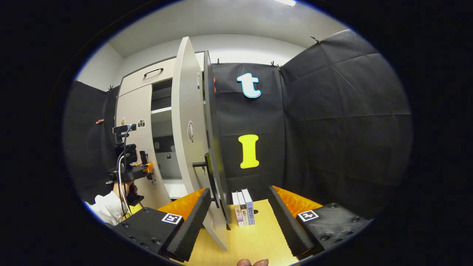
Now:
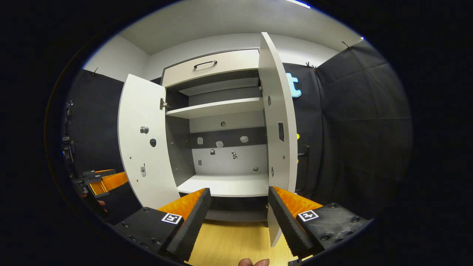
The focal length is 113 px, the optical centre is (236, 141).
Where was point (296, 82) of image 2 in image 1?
[257, 83]
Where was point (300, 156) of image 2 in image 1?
[261, 158]
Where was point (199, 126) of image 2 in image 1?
[158, 131]
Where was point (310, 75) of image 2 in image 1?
[274, 74]
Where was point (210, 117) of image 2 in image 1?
[166, 122]
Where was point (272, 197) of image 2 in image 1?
on the gripper
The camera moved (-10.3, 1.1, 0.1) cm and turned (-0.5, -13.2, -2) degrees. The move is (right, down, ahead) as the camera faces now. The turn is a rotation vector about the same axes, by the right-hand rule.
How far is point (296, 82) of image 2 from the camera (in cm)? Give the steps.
Match in image 1: (257, 83)
Lens distortion: too large to triangulate
Estimated depth ≈ 45.2 cm
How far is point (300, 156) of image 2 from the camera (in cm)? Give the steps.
Match in image 1: (261, 158)
Lens distortion: too large to triangulate
Estimated depth ≈ 51.2 cm
